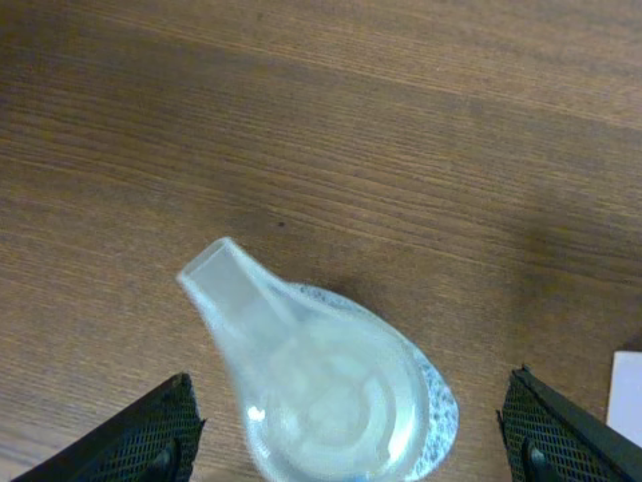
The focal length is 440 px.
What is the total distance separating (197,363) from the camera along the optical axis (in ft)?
0.815

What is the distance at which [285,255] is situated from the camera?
10.18 inches

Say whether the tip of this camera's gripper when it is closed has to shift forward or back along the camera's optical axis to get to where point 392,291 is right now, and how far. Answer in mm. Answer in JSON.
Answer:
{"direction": "forward", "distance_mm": 152}

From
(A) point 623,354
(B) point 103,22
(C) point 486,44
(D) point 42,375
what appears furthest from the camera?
(B) point 103,22

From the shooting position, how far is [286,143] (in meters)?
0.276

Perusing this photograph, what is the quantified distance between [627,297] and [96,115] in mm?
346

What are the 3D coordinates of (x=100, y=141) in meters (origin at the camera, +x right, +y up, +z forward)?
(-0.141, 0.064, 0.289)

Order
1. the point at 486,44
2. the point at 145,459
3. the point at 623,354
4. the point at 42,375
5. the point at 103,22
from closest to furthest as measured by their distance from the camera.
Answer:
the point at 145,459, the point at 623,354, the point at 42,375, the point at 486,44, the point at 103,22

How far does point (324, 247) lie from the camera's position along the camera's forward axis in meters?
0.257

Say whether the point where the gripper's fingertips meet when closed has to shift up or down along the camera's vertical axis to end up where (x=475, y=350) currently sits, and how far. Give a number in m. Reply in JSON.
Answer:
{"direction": "down", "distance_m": 0.027}

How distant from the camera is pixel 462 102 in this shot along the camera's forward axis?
0.271 m

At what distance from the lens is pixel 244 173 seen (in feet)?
0.899

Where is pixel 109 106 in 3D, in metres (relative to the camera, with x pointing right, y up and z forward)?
(-0.139, 0.088, 0.295)

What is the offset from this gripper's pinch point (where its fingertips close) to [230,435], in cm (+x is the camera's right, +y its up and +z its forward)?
(-5.5, -7.1, 14.3)

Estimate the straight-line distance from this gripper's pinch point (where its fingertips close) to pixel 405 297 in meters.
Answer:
0.156

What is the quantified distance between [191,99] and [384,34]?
0.442 ft

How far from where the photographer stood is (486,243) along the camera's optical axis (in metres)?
0.249

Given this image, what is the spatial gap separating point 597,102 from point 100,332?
0.333 m

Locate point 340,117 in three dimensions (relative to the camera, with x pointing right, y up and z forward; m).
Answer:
(0.013, 0.079, 0.276)

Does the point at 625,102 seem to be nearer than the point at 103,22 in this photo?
Yes

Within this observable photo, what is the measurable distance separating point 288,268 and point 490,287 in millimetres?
117

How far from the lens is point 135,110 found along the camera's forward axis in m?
0.292

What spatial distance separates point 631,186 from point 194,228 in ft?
0.873

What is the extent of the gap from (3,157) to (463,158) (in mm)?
293

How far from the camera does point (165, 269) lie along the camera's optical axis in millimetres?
264

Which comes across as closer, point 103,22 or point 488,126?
point 488,126

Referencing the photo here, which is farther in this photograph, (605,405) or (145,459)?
(605,405)
